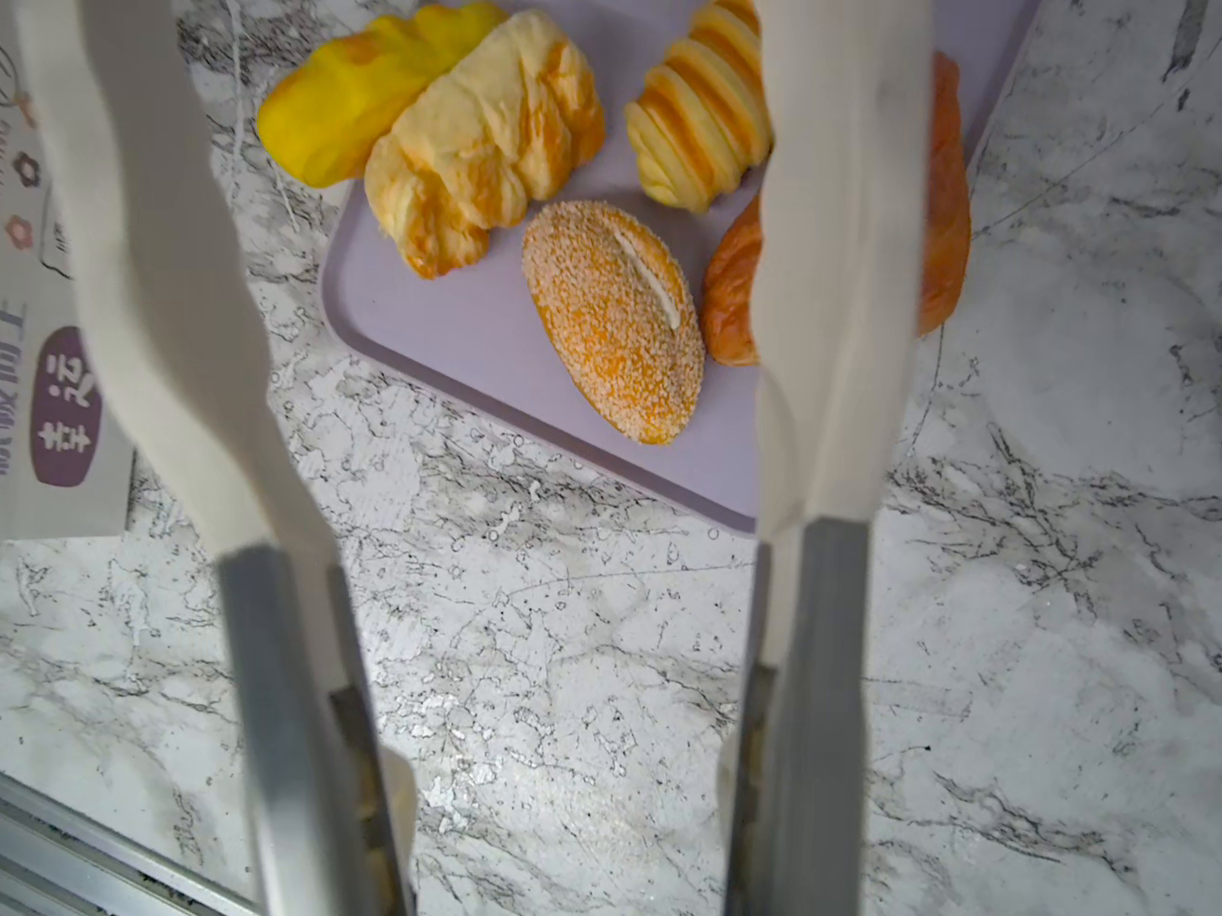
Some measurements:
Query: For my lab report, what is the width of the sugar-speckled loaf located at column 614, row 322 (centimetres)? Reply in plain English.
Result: The width across the sugar-speckled loaf located at column 614, row 322 works out to 6.1 cm.
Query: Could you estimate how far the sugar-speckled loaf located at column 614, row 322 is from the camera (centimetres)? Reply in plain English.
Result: The sugar-speckled loaf located at column 614, row 322 lies at roughly 25.9 cm from the camera.
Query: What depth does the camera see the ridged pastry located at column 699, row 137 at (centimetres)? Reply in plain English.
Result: The range from the camera to the ridged pastry located at column 699, row 137 is 26.8 cm.
